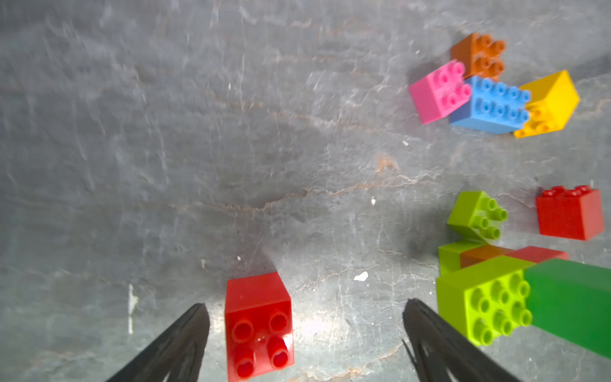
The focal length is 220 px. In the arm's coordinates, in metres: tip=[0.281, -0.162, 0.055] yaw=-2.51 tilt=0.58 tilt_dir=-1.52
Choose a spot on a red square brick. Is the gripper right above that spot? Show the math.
Red square brick: pixel (260, 326)
Spot straight below the gripper: (290, 291)
Gap right in the image: about -0.016 m
Gap up in the image: about -0.009 m
Image right, in the arm's axes = (cos(yaw), sin(yaw)) = (cos(-2.51), sin(-2.51)) = (-0.807, -0.590)
Image up, in the arm's axes = (-sin(yaw), cos(yaw)) = (0.590, -0.807)
Move = gap right * image right + gap up * image up = -0.016 * (-0.807, -0.590) + (-0.009) * (0.590, -0.807) = (0.008, 0.017) m
New position = tip + move = (0.281, -0.162) + (0.008, 0.017) = (0.289, -0.145) m
Length of the move = sqrt(0.008^2 + 0.017^2) = 0.019 m
Lined up (within 0.02 m)? 0.019 < 0.02, so yes
